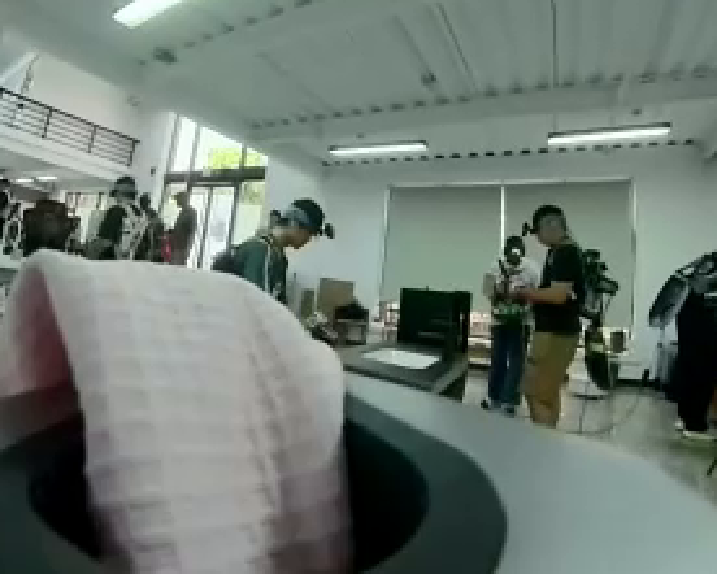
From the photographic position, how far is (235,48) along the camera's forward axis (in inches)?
95.16

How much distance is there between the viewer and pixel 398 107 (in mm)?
3864

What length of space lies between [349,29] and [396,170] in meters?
2.806

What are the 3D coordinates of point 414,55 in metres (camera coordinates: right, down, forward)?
(0.533, -1.788, 2.841)

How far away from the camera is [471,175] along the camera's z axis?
16.274ft

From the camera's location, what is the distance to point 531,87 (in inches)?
127.85

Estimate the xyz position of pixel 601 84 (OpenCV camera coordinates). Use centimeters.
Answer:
(223.8, -158.8, 307.8)

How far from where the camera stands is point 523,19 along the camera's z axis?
2283 millimetres

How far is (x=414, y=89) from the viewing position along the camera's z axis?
3.437m

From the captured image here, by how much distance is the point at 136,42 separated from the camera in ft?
8.336

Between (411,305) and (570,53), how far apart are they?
7.372 feet

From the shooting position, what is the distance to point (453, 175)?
5.005 m

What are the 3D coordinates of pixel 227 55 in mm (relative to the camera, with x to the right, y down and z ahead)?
(-938, -1739, 2503)

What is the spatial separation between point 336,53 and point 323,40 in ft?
0.691

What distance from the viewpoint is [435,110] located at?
372.4 cm

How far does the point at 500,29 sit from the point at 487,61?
0.429 meters
